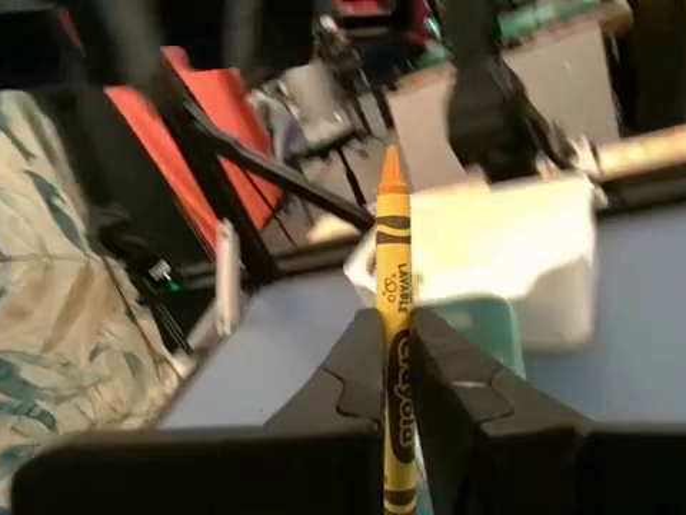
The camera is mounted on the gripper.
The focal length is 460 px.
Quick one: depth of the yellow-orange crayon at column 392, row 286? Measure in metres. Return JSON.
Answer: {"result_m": 0.099}
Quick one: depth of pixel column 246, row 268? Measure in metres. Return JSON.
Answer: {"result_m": 0.649}
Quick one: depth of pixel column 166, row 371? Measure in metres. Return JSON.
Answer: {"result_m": 2.180}
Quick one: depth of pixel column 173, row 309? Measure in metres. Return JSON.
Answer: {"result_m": 2.496}
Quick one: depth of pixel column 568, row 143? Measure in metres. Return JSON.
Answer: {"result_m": 0.514}
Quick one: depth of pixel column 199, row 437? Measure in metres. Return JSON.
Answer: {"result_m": 0.036}
